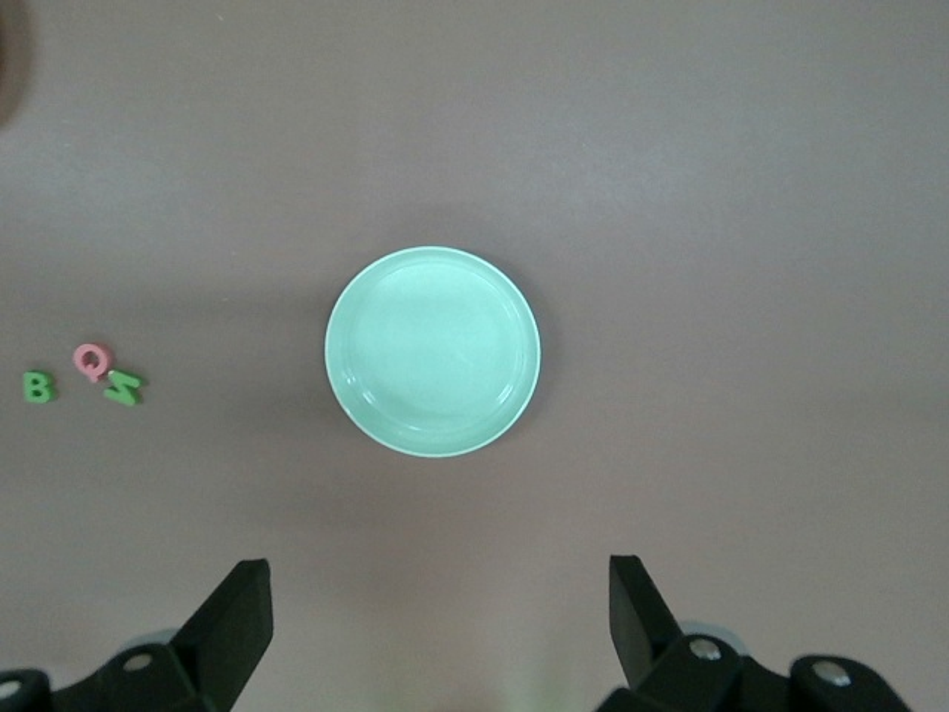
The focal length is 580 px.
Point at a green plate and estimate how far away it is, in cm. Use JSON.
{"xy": [433, 341], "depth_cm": 54.4}
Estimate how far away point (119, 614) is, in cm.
62.9
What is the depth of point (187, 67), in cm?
49.9
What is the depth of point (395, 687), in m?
0.639
